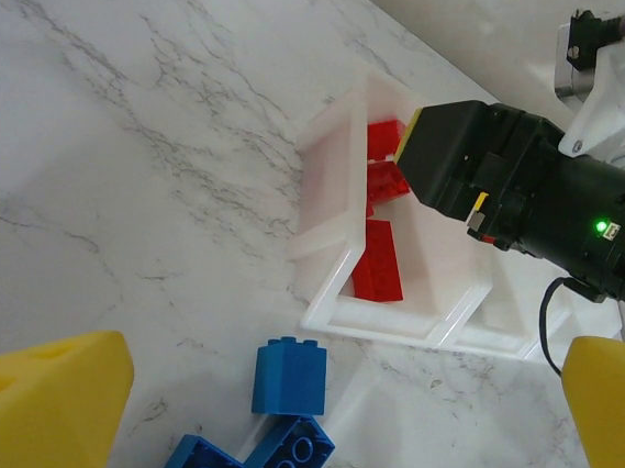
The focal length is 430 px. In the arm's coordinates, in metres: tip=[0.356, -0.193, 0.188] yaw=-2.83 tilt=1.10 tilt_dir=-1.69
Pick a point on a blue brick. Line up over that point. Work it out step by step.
Blue brick: pixel (296, 448)
Going straight down, the gripper lands at: (128, 386)
Offset right in the image: about 0.094 m
Offset up in the image: about -0.030 m
Image right, in the arm's axes = (cos(yaw), sin(yaw)) = (cos(-2.83), sin(-2.83)) = (-0.952, -0.307)
Image up, in the arm's axes = (-sin(yaw), cos(yaw)) = (0.307, -0.952)
Move = offset right * image right + offset up * image up = 0.094 * (-0.952, -0.307) + (-0.030) * (0.307, -0.952) = (-0.099, 0.000) m
Goal = tip + move = (0.356, -0.193) + (-0.099, 0.000) = (0.257, -0.193) m
Distance to move = sqrt((-0.099)^2 + 0.000^2) = 0.099 m
Lined up before the move (within 0.02 m)? 0.099 >= 0.02, so no
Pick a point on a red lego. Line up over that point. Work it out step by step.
Red lego: pixel (383, 133)
Going straight down, the gripper lands at: (128, 386)
Offset right in the image: about 0.124 m
Offset up in the image: about 0.179 m
Image right, in the arm's axes = (cos(yaw), sin(yaw)) = (cos(-2.83), sin(-2.83)) = (-0.952, -0.307)
Image up, in the arm's axes = (-sin(yaw), cos(yaw)) = (0.307, -0.952)
Move = offset right * image right + offset up * image up = 0.124 * (-0.952, -0.307) + 0.179 * (0.307, -0.952) = (-0.063, -0.208) m
Goal = tip + move = (0.356, -0.193) + (-0.063, -0.208) = (0.293, -0.401) m
Distance to move = sqrt((-0.063)^2 + (-0.208)^2) = 0.217 m
Lined up before the move (within 0.02 m)? 0.217 >= 0.02, so no
